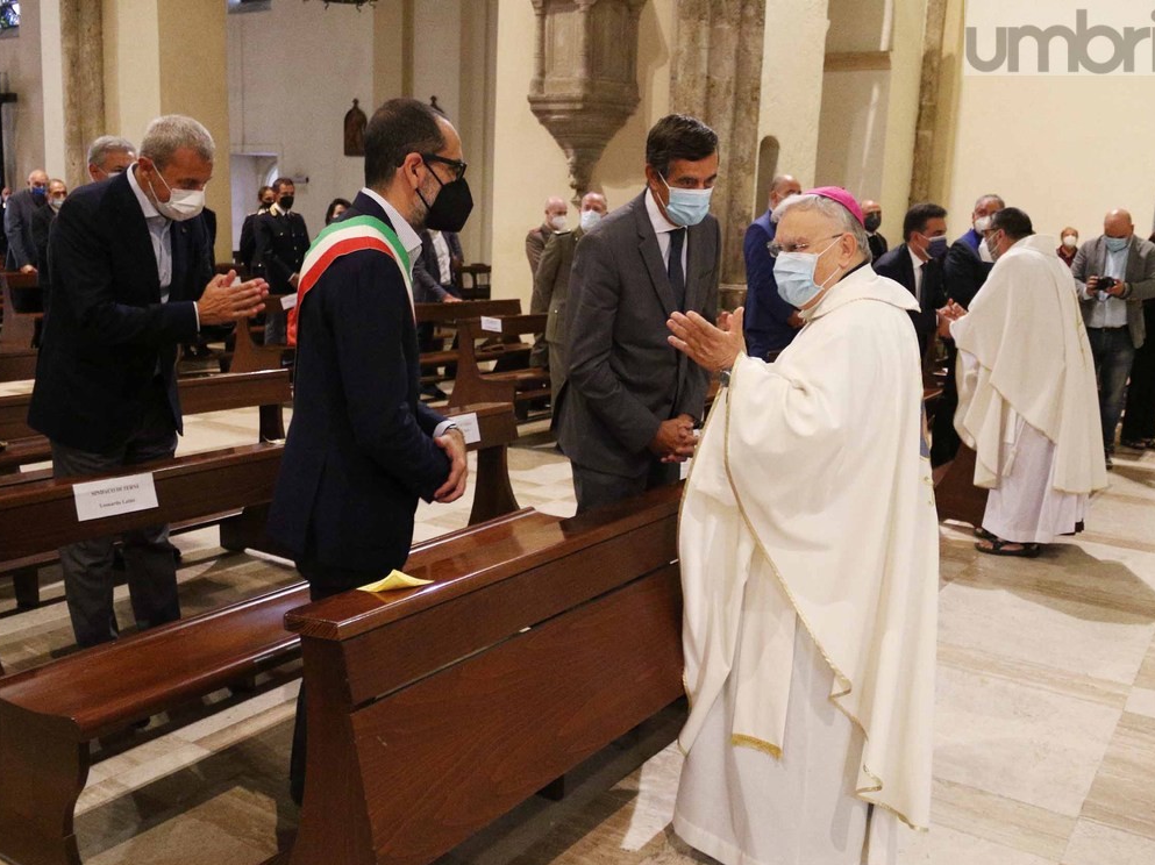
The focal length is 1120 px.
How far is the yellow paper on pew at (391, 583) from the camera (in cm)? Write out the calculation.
Edges: (358, 590), (429, 579)
Actual size ≈ 14.3 cm
Apparent size = √((429 − 358)² + (590 − 579)²) = 72 px
Depth = focal length × actual size / apparent size = 1120 × 14.3 / 72 = 222.4 cm
